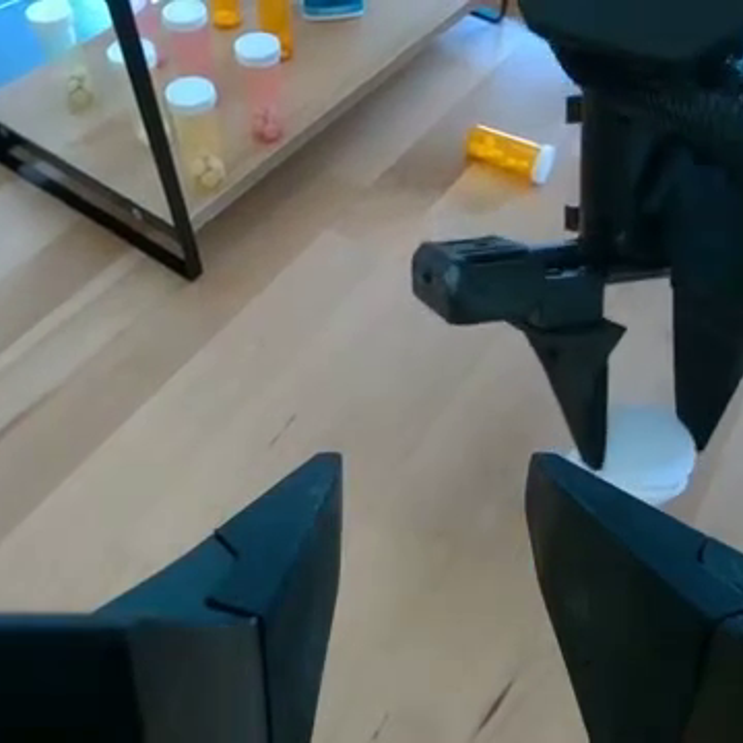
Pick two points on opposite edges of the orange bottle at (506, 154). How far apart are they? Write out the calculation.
Real size ≈ 6.7 cm
Endpoints: (464, 141), (551, 168)
Size in the image = √((551 - 464)² + (168 - 141)²) = 91 px
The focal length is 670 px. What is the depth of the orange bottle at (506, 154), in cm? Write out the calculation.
Depth = focal length × real size / size in the image = 670 × 6.7 / 91 = 49.3 cm
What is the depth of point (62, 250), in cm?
43.9
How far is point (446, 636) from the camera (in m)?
0.312
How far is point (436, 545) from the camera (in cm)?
33.6
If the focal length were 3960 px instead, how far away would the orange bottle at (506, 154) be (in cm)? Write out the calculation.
Depth = focal length × real size / size in the image = 3960 × 6.7 / 91 = 291.6 cm
